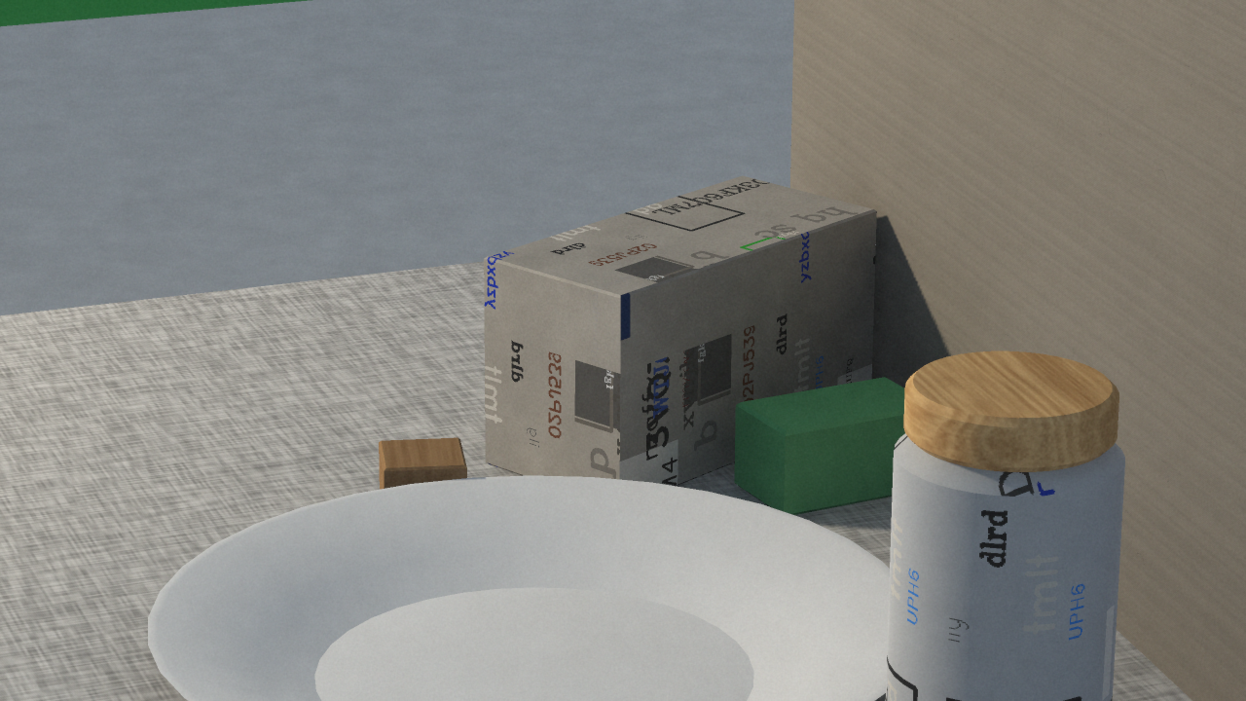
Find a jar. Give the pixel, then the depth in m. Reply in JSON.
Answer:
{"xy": [1006, 532], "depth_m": 0.933}

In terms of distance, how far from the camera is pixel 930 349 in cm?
123.7

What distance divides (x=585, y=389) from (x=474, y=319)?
195mm

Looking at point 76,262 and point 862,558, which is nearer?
point 862,558

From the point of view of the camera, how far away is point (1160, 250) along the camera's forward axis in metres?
1.050

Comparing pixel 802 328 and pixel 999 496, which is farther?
pixel 802 328

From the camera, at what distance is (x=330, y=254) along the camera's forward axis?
4.472m

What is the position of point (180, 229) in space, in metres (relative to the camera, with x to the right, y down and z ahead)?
(-0.561, -0.154, 4.568)

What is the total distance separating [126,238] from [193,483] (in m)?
3.354

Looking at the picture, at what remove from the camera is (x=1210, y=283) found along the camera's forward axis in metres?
1.020

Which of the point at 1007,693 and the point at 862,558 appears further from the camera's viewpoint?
the point at 862,558

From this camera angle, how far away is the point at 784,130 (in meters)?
5.021

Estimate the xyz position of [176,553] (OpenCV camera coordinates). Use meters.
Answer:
(-0.144, 0.065, 1.159)

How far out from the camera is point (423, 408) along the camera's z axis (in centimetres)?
128.8

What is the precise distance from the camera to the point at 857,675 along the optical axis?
3.381 feet

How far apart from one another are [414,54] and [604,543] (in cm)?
431.6

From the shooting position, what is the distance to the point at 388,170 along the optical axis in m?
4.823

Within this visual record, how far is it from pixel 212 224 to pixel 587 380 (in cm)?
343.9
